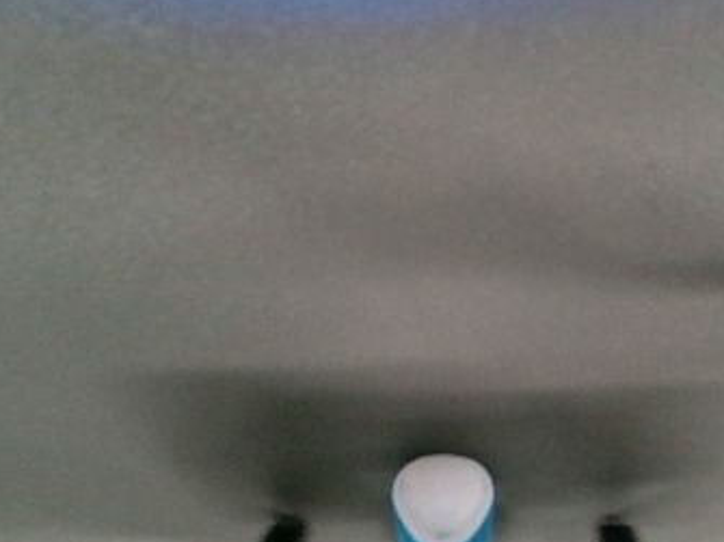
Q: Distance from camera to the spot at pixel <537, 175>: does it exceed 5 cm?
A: Yes
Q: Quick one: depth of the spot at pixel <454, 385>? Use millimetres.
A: Estimated at 114 mm.
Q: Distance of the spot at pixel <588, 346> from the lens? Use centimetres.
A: The spot at pixel <588, 346> sits about 10.4 cm away.
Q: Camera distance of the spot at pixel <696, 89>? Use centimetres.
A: Roughly 7.2 cm from the viewpoint.
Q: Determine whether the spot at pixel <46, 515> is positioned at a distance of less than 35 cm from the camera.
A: Yes
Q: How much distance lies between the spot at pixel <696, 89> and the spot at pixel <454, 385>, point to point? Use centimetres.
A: Around 5.5 cm.
